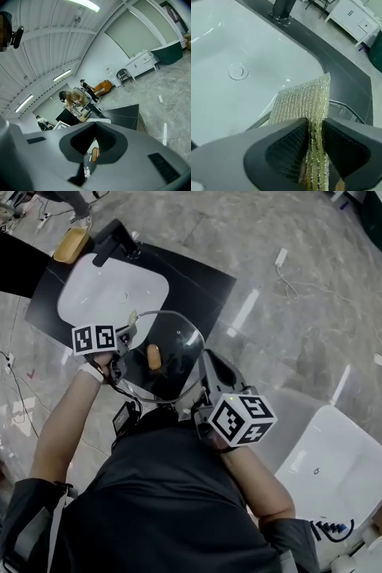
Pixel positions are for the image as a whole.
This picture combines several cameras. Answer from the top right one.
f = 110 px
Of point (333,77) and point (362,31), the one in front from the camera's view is point (333,77).
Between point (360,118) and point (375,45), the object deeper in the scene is point (375,45).
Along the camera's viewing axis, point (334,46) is 1.72 metres out.
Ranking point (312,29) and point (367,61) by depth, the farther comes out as point (367,61).
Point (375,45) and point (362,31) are 0.49 metres apart.
